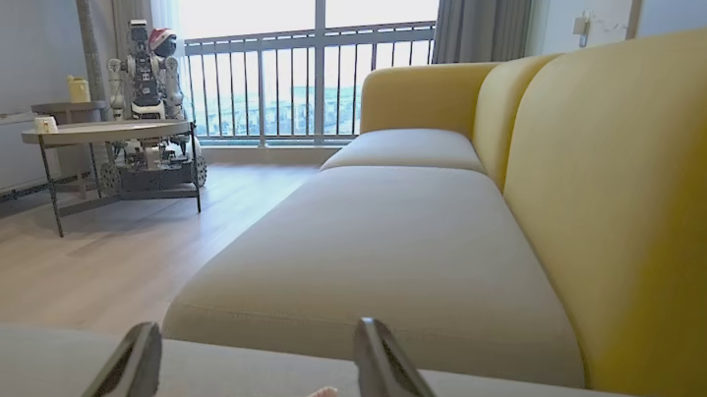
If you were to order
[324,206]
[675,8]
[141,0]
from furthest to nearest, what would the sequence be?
[141,0]
[675,8]
[324,206]

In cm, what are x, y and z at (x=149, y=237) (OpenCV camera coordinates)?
(-88.2, 16.4, 202.1)

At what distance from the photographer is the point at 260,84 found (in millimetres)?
3767

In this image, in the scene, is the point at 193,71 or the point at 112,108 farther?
the point at 193,71

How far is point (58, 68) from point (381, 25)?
86.15 inches

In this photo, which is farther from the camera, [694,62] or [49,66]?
[49,66]

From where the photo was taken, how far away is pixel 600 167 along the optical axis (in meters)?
0.722

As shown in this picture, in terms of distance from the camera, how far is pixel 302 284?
69.8cm

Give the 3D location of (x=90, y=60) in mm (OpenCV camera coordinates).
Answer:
(-1756, -953, 3130)

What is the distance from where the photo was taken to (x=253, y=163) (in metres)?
3.759

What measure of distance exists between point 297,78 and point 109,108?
140.5 centimetres

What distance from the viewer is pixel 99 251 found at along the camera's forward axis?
1.836 m

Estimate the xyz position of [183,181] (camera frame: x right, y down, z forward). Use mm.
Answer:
(-988, -109, 2774)

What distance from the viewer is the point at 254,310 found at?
0.662 metres

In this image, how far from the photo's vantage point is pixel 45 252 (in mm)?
1806

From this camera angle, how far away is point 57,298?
140.9 centimetres

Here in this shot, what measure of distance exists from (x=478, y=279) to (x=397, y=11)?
312.8 centimetres

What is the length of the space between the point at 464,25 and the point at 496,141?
192.2cm

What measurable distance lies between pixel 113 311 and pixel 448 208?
99.2 cm

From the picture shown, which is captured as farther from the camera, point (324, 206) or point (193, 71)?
point (193, 71)

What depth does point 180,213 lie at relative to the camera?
2376 mm

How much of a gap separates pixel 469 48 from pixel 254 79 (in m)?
1.508

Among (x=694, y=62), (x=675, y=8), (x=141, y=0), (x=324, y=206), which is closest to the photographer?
(x=694, y=62)
